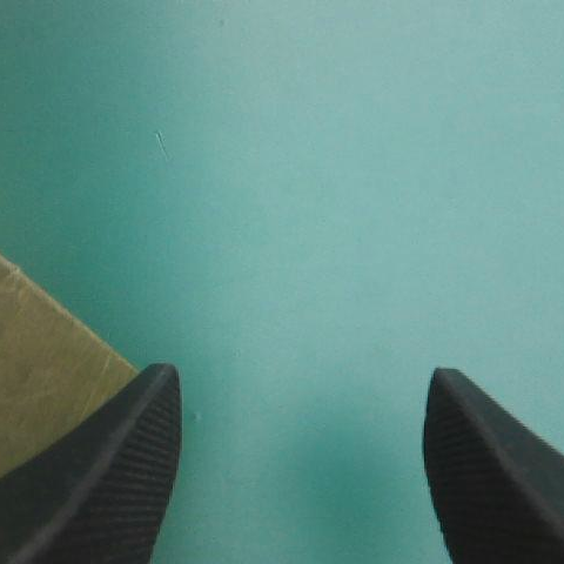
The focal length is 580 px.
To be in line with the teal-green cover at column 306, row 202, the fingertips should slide 0.004 m right.
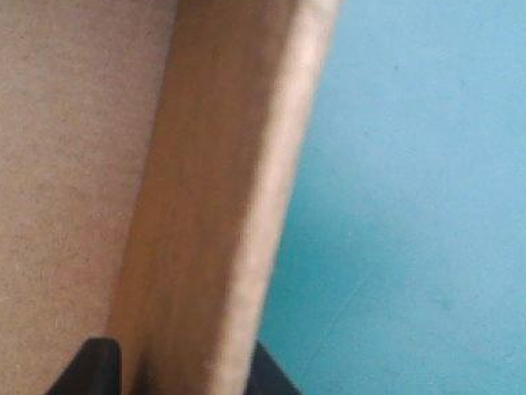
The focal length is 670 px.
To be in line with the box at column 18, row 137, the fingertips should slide 0.038 m left.
